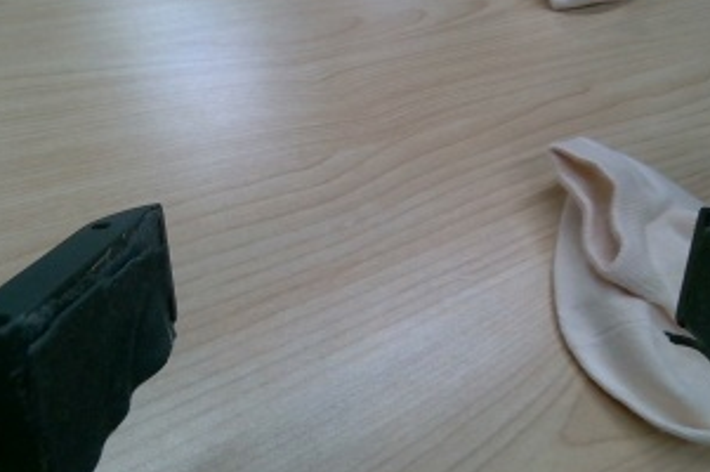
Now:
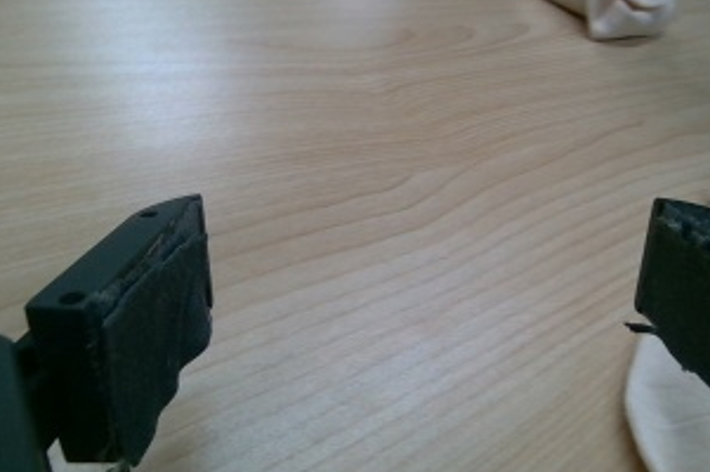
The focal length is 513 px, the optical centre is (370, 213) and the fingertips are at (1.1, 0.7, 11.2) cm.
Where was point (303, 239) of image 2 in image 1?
[221, 214]
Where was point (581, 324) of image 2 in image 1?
[477, 279]
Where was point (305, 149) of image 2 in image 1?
[237, 136]
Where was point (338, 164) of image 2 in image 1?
[265, 147]
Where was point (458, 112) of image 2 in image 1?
[392, 92]
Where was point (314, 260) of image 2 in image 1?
[229, 231]
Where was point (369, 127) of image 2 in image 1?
[301, 112]
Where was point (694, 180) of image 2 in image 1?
[629, 144]
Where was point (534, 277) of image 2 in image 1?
[435, 239]
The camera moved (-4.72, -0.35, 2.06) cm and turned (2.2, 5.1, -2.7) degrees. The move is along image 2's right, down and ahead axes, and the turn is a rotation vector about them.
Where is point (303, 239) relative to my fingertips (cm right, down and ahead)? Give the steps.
Match in image 1: (221, 214)
Lens distortion: small
Without the rotation = (221, 214) rotated by (-2.2, -5.1, 2.7) degrees = (170, 226)
Parallax in x = 170 - 303 = -133 px
Pixels from centre = 170 - 370 = -200 px
Depth = (focal length · move right - pixels from centre · move ahead) / parallax = (513 · (-4.72) - (-200) · 2.06) / (-133) = (-2421.36 - (-412)) / (-133) = -2009.36 / (-133) = 15.1 cm
Right of the camera = (x - centre x) · depth / focal length = (303 - 370) · 15.1 / 513 = -2.0 cm
Down from the camera = (y - centre y) · depth / focal length = (239 - 213) · 15.1 / 513 = 0.8 cm
Offset = (right, down, depth) - fingertips = (-2.0, 0.8, 15.1) - (1.1, 0.7, 11.2) = (-3.1, 0.1, 3.9) cm
Between the fingers? no
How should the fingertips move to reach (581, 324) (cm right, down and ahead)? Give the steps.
Match in image 1: (477, 279)
Lens distortion: small
Without the rotation = (477, 279) rotated by (-2.2, -5.1, 2.7) degrees = (427, 302)
Parallax in x = 427 - 581 = -154 px
Pixels from centre = 427 - 370 = 57 px
Depth = (focal length · move right - pixels from centre · move ahead) / parallax = (513 · (-4.72) - 57 · 2.06) / (-154) = (-2421.36 - 117.42) / (-154) = -2538.78 / (-154) = 16.5 cm
Right of the camera = (x - centre x) · depth / focal length = (581 - 370) · 16.5 / 513 = 6.8 cm
Down from the camera = (y - centre y) · depth / focal length = (324 - 213) · 16.5 / 513 = 3.6 cm
Offset = (right, down, depth) - fingertips = (6.8, 3.6, 16.5) - (1.1, 0.7, 11.2) = (5.7, 2.9, 5.3) cm
Between the fingers? no
